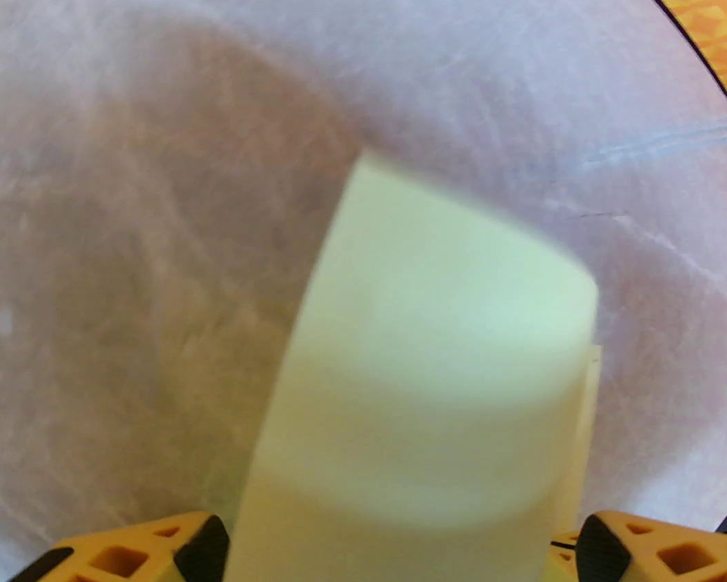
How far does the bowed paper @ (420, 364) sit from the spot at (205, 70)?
99 mm
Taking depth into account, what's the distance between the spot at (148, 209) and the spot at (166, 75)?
34 mm
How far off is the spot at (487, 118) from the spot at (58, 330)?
145 mm
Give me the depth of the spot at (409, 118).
132 mm
